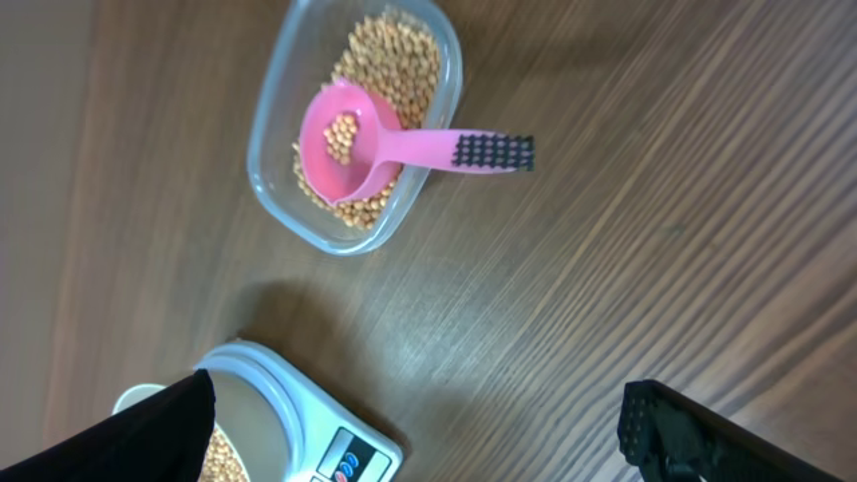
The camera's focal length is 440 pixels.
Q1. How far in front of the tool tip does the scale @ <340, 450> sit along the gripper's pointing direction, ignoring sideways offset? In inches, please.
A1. 8.0 inches

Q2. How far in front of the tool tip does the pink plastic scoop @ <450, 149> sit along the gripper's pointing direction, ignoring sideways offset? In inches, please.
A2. 6.0 inches

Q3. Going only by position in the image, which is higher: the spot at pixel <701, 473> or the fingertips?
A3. the fingertips

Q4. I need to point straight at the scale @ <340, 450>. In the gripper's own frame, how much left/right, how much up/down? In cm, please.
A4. 7.6 centimeters to the left; 26.2 centimeters down

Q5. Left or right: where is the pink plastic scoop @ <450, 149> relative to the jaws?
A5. right

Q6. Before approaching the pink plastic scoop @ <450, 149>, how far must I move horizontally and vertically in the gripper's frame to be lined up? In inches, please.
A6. 0.5 inches to the right; 0.8 inches up

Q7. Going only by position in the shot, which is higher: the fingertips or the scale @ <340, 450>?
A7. the fingertips

